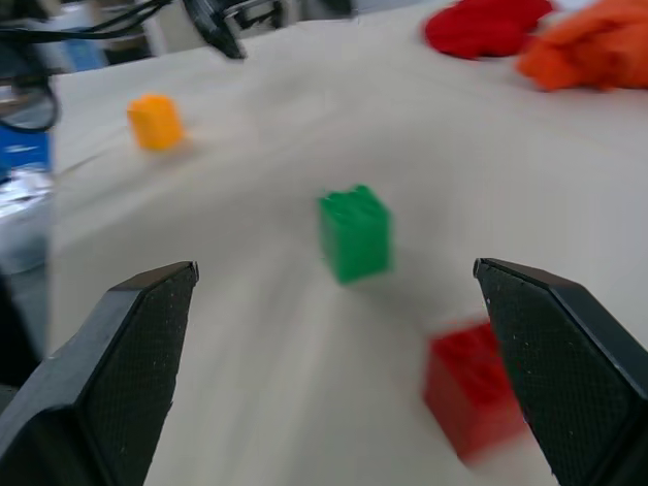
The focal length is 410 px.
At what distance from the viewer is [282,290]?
224 mm

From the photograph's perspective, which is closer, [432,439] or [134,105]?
[432,439]

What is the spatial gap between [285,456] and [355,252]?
0.328 ft

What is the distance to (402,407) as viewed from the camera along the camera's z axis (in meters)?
0.163

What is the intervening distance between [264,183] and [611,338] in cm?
27.5

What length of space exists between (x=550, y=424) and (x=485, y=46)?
0.539 m

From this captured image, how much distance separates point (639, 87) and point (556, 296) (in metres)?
0.438

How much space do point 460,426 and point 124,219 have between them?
10.26 inches

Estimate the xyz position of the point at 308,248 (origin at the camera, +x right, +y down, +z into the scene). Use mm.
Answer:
(-10, 3, 249)

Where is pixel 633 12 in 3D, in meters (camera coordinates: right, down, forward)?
(0.270, -0.201, 0.355)

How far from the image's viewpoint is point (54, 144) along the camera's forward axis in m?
0.408

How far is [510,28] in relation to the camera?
51.6 centimetres

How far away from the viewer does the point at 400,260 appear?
233 millimetres

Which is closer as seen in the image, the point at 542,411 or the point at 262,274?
the point at 542,411

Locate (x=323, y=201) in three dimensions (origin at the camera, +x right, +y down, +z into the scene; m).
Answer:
(0.000, -0.022, 0.218)

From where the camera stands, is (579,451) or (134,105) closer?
(579,451)

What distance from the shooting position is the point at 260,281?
0.758 ft

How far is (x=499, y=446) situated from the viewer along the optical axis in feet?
0.474

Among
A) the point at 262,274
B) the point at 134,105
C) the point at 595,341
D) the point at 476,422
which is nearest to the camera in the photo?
the point at 595,341

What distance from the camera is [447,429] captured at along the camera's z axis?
150mm

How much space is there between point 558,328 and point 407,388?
0.109 m

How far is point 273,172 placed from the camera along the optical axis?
328mm

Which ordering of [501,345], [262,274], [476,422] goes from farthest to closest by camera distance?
[262,274], [476,422], [501,345]
